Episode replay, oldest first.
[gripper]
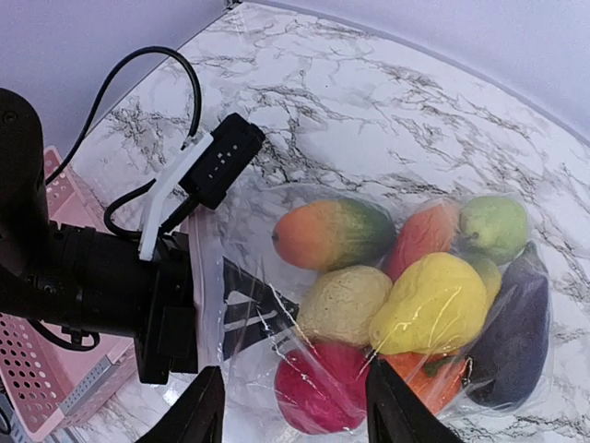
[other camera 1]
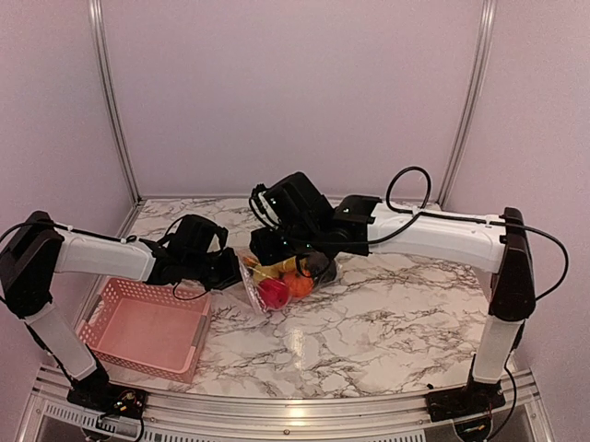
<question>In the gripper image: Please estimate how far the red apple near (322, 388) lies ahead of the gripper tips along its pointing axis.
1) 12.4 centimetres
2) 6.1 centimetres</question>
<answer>2)</answer>
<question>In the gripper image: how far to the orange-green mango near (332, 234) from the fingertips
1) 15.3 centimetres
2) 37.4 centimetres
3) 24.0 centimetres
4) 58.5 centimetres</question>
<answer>1)</answer>
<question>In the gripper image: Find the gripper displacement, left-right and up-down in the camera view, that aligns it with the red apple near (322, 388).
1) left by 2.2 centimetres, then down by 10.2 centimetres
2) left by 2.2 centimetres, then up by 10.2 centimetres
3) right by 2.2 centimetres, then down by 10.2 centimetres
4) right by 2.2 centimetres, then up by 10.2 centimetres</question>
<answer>3)</answer>
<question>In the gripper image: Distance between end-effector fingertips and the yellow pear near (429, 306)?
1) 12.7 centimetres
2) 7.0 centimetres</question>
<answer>1)</answer>
